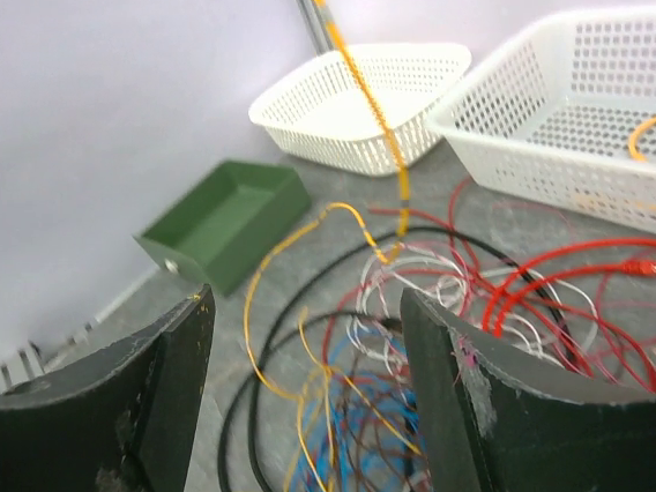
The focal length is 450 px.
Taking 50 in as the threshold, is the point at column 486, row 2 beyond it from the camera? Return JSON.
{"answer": false}

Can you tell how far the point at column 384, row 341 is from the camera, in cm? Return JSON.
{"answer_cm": 44}

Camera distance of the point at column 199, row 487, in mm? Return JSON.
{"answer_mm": 398}

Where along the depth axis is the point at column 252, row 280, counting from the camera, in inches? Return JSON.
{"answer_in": 23}

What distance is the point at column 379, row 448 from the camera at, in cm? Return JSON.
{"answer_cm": 36}

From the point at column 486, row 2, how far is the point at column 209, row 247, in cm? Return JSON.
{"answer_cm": 52}

